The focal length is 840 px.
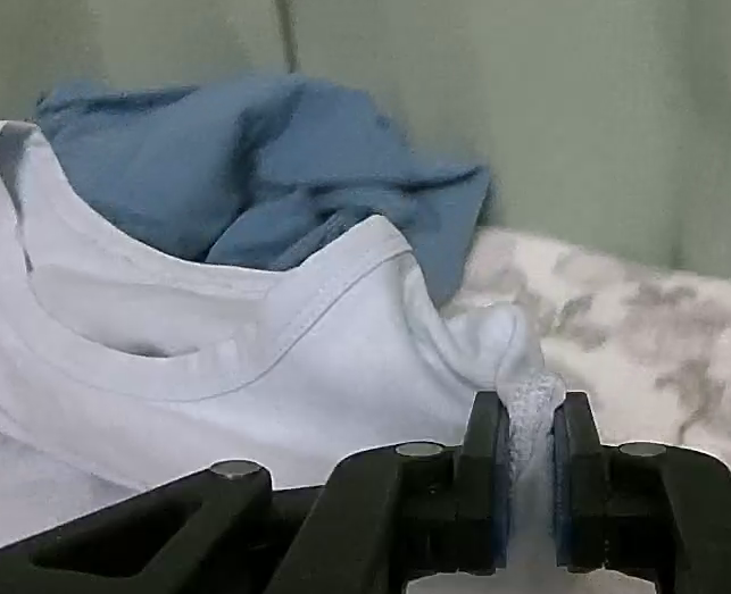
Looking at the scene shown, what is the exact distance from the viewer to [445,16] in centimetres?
44.2

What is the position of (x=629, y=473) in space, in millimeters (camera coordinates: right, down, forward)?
(31, 22, 98)

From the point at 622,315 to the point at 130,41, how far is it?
43.6 centimetres

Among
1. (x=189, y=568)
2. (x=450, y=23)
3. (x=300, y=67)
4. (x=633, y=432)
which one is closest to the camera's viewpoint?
(x=189, y=568)

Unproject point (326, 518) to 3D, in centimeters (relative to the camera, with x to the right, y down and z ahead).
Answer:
(-0.4, 2.2, 8.4)

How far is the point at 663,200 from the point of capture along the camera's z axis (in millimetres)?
428

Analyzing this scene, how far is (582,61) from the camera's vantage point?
0.42m

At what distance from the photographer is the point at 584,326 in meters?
0.41

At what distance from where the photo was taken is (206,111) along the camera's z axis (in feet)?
1.64

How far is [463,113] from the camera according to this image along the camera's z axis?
18.50 inches

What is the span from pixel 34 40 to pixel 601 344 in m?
0.51

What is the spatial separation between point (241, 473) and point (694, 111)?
1.137 ft

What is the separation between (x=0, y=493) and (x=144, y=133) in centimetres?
23.8

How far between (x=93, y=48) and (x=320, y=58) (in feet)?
0.76

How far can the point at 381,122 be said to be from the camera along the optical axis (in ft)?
1.65

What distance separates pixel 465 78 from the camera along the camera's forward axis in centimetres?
45.7

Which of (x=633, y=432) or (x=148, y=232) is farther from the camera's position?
(x=148, y=232)

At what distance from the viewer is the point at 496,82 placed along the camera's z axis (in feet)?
1.47

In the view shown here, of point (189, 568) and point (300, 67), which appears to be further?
point (300, 67)

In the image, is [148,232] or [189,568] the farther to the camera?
[148,232]

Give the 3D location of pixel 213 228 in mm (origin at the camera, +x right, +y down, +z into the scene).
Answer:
(-93, -39, 507)

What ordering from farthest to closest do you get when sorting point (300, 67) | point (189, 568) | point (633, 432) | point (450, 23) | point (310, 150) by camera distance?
point (300, 67) → point (310, 150) → point (450, 23) → point (633, 432) → point (189, 568)

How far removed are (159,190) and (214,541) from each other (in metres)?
0.43
